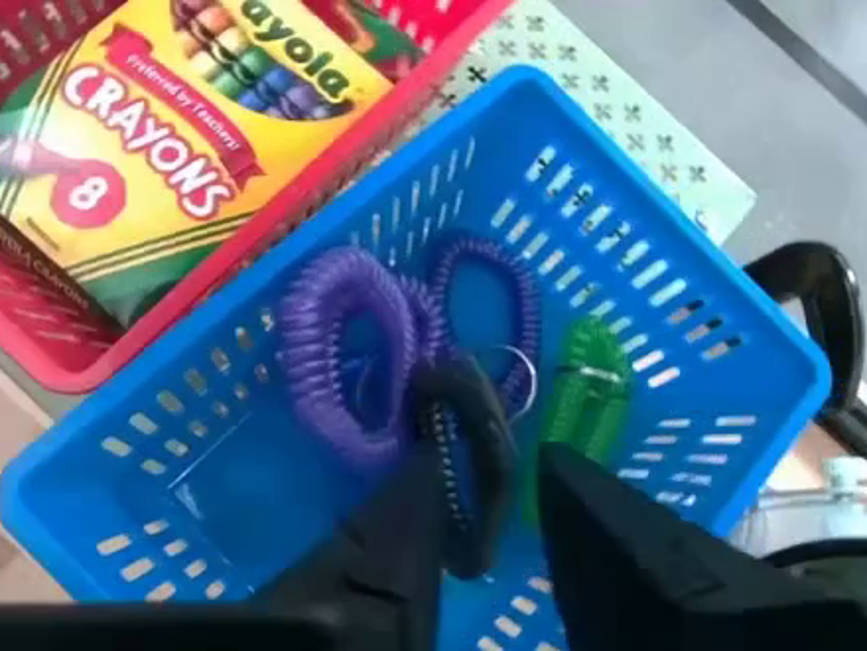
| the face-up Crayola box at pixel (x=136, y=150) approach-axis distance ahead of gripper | 75 mm. |
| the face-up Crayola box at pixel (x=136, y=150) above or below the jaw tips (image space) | Above. |
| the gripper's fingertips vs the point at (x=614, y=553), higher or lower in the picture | Higher. |
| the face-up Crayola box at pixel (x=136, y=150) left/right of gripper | Left. |
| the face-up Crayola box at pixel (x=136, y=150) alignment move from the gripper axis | 89 mm to the left / 46 mm up. |
